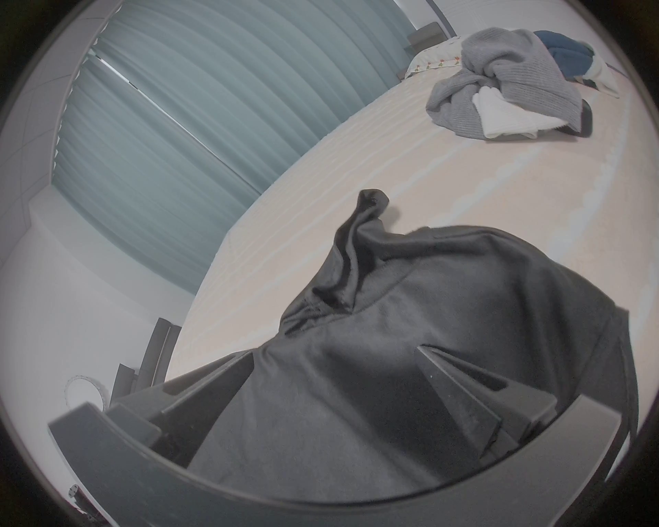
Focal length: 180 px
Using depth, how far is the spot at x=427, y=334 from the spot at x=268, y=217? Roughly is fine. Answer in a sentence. Measured point to point, the spot at x=427, y=334 and the spot at x=268, y=217 are 53 centimetres apart.
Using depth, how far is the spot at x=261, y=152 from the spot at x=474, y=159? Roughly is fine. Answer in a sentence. Measured point to point, the spot at x=261, y=152 and the spot at x=474, y=159 are 131 centimetres apart.
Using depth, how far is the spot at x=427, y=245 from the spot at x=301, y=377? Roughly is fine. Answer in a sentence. Measured point to point, the spot at x=427, y=245 and the spot at x=301, y=377 are 14 centimetres apart.
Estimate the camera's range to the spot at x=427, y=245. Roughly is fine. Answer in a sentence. The spot at x=427, y=245 is at a depth of 11 centimetres.
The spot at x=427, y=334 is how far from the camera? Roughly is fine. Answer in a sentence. The spot at x=427, y=334 is at a depth of 9 centimetres.
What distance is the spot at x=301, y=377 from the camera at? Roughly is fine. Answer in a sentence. Relative to the camera, the spot at x=301, y=377 sits at a depth of 13 centimetres.
